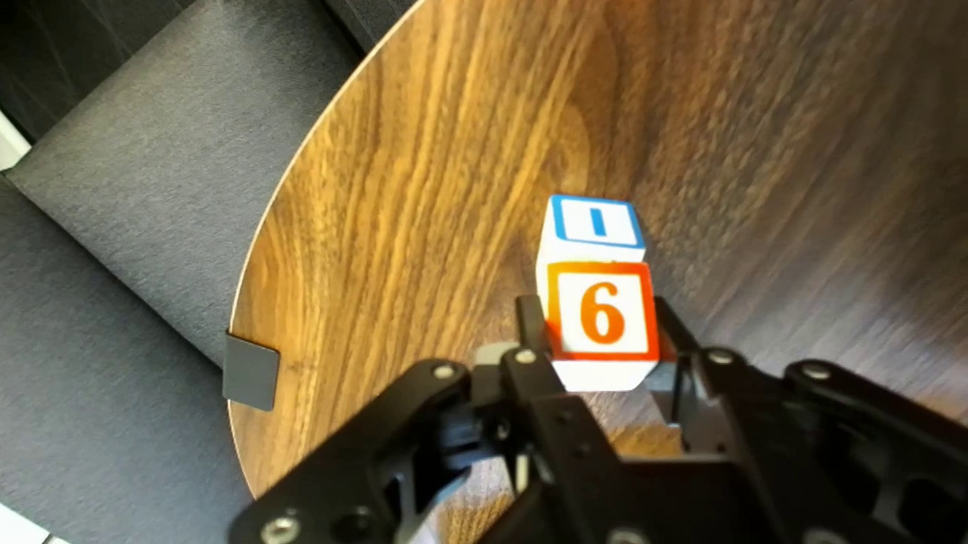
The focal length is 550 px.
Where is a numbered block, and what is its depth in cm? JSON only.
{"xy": [603, 327], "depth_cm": 15.0}
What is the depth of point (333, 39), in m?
1.06
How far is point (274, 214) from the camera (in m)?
0.22
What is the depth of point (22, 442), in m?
1.04
